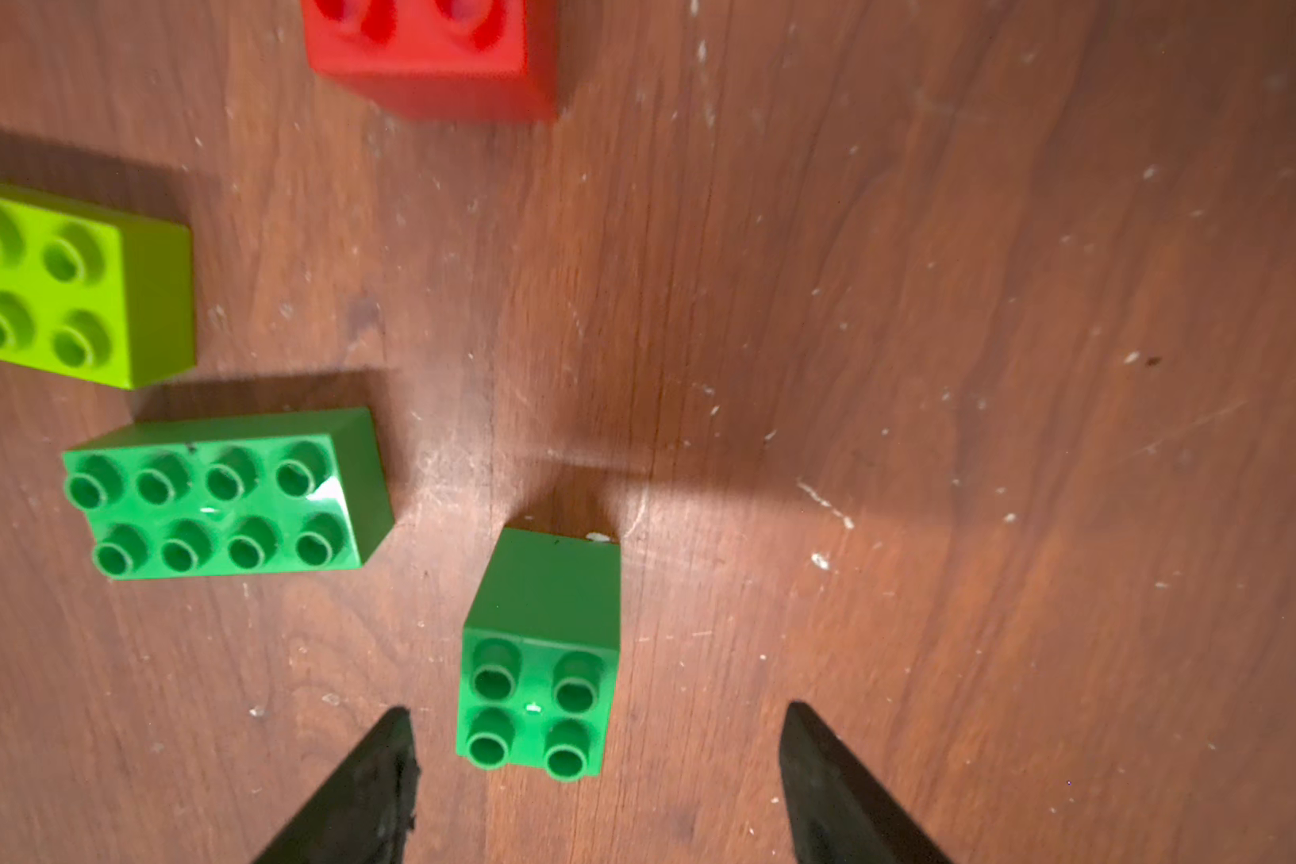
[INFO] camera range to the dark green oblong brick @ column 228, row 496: 12 centimetres
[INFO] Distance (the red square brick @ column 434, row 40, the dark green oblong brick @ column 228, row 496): 10 centimetres
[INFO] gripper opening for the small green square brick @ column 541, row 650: 3 centimetres
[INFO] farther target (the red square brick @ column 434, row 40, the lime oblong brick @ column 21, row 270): the lime oblong brick
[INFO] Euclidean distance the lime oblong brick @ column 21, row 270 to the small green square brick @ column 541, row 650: 13 centimetres
